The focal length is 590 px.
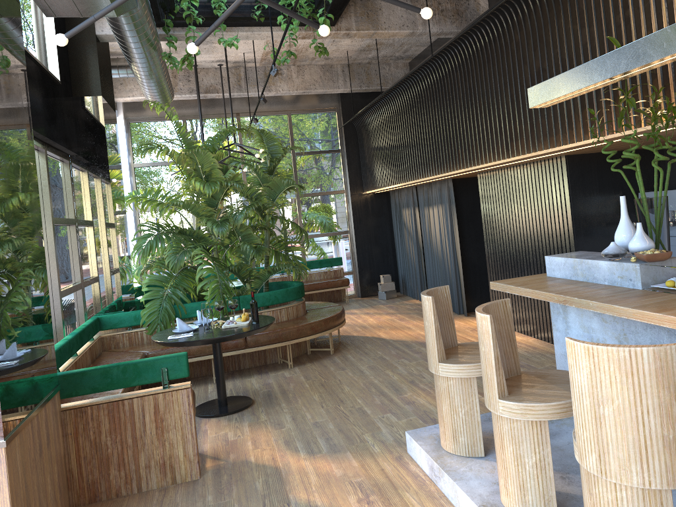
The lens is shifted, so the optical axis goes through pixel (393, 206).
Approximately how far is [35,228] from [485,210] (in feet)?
17.6

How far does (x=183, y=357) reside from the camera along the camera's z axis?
3.96 m

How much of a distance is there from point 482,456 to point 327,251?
8315mm

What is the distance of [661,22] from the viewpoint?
390 centimetres

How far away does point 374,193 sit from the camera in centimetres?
1165

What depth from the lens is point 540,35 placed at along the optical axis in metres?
5.24

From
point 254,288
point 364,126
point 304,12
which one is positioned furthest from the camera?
point 364,126

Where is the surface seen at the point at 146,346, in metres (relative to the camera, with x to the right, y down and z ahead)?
(-2.67, 1.51, 6.31)

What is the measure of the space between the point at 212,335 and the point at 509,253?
3.72 m

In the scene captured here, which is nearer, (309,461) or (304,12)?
(309,461)

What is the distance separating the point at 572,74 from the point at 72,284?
5414 mm

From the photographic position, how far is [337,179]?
38.3 feet

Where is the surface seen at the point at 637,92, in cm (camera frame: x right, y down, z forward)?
(174, -82, 419)

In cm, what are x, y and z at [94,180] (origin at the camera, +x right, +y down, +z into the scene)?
(-333, -29, 652)

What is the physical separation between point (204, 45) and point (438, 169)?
412 cm

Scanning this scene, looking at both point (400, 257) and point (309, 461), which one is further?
point (400, 257)

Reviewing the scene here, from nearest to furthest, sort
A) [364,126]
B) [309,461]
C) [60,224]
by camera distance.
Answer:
[309,461] → [60,224] → [364,126]

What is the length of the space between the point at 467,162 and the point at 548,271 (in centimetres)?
281

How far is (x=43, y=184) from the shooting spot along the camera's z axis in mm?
5454

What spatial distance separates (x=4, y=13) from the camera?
342 cm

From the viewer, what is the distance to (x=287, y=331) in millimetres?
6549

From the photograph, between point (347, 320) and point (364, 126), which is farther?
point (364, 126)

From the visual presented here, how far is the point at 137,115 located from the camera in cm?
1053
